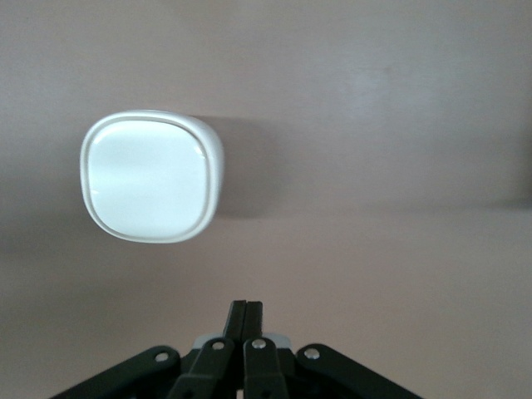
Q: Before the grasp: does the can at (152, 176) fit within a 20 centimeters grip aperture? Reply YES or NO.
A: YES.
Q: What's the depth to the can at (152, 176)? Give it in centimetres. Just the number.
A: 31.4
